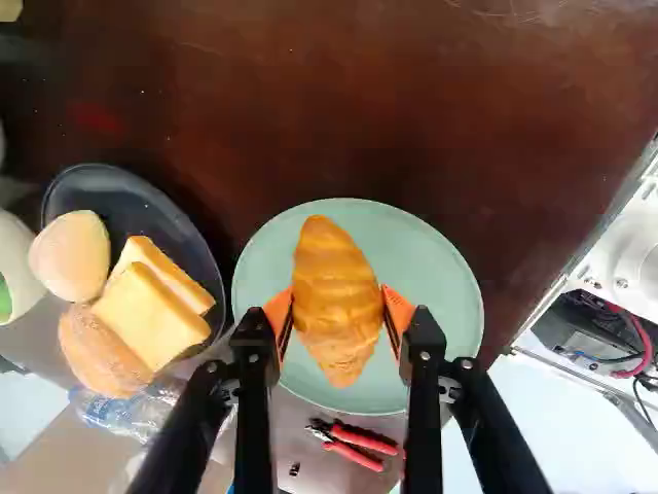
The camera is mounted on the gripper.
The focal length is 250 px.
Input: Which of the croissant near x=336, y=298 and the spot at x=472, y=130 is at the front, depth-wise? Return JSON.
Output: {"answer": "croissant near x=336, y=298"}
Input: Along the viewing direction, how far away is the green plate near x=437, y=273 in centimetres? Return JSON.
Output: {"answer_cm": 22.0}
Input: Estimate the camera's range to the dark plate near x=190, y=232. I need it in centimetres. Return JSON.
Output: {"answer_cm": 25.4}
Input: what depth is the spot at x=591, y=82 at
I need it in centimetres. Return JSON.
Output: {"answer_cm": 16.0}
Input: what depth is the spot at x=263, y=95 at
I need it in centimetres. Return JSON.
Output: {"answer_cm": 20.4}
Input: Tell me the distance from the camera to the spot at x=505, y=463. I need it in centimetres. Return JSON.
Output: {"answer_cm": 8.0}
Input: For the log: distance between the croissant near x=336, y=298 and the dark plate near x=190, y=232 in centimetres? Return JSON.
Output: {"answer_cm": 19.0}
